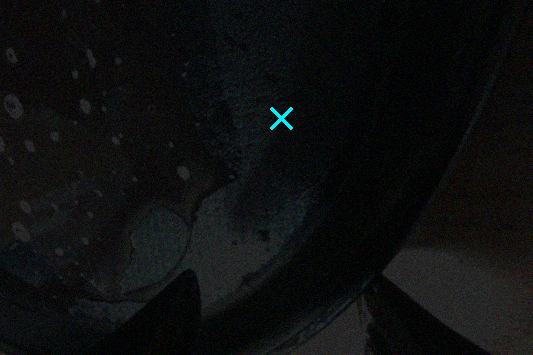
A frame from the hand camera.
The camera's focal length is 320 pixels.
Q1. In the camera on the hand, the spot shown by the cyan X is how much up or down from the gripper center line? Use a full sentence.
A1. In the wrist view, the vertical jog that puts the tool tip in line with the spot shown by the cyan X is 49 millimetres up.

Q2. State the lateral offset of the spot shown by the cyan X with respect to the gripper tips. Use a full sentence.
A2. The left/right displacement of the spot shown by the cyan X relative to the tool tip is 4 millimetres to the right.

